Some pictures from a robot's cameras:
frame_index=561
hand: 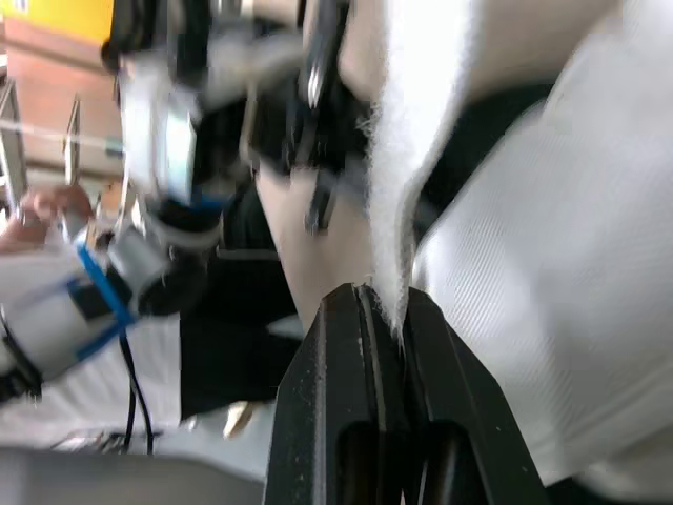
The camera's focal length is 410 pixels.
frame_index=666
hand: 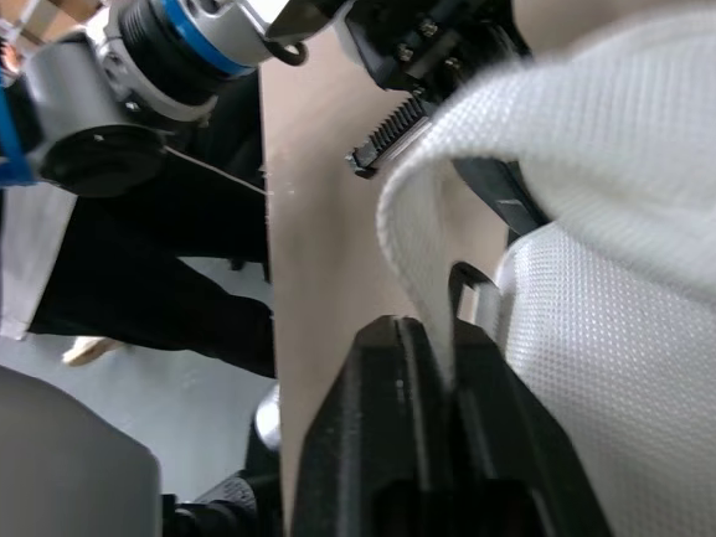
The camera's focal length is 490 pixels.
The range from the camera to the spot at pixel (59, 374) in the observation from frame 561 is 31.1 centimetres.
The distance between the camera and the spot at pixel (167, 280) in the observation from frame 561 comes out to 32.6 centimetres.
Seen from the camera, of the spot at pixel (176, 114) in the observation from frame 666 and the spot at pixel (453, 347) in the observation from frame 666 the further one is the spot at pixel (176, 114) in the observation from frame 666.
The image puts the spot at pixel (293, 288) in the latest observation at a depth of 26.2 centimetres.
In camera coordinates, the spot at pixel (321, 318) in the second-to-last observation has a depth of 7.3 centimetres.
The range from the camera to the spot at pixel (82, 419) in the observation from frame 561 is 66.7 centimetres.
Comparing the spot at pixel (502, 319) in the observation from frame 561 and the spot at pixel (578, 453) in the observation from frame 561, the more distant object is the spot at pixel (502, 319) in the observation from frame 561.
